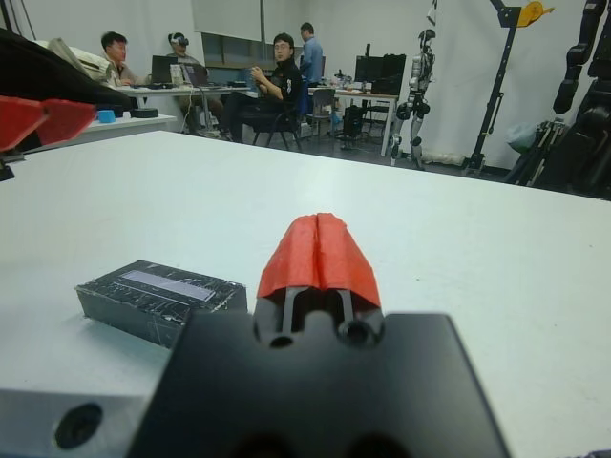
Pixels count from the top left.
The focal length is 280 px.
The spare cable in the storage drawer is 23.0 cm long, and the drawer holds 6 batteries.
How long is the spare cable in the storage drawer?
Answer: The spare cable is 23.0 cm long.
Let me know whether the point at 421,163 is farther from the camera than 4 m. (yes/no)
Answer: no
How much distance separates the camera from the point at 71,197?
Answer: It's roughly 0.43 m from the lens.
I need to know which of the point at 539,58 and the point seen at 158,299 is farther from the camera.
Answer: Farther: the point at 539,58
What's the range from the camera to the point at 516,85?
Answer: That's 2.54 m.
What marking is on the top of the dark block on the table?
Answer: A pale rectangular strip
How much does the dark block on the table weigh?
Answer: I can't tell its weight from a photo.
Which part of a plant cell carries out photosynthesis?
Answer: The chloroplast
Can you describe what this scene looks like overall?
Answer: A gripper with red-covered fingertips is held over a large white table, with a dark rectangular block lying to the left. Behind the table is a room that looks like a lab or office, where several people are at or near desks with computers. Robotic-looking equipment stands along the wall on the right.
